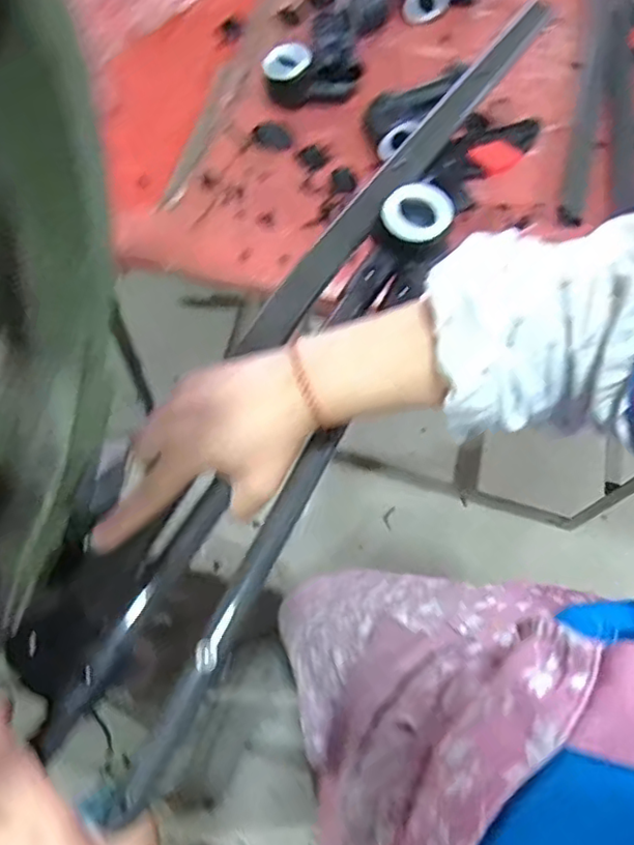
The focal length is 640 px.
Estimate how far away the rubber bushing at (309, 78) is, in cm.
75.7
